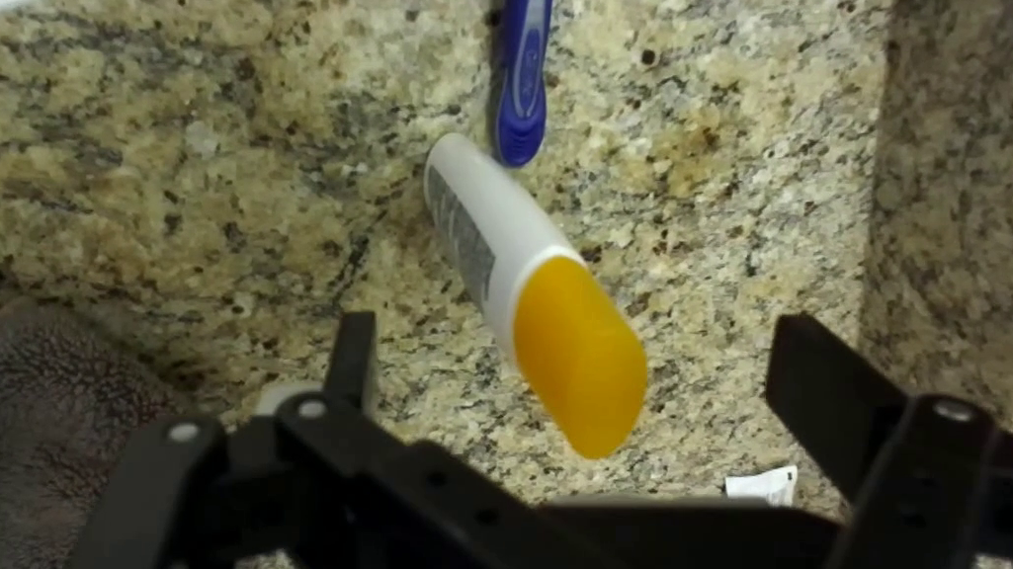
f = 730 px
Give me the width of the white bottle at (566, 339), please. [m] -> It measures about 0.028 m.
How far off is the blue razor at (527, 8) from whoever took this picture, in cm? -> 19.9 cm, roughly.
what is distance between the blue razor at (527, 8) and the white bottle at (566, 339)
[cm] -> roughly 9.8 cm
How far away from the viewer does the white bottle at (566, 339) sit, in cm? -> The camera is 15.0 cm from the white bottle at (566, 339).
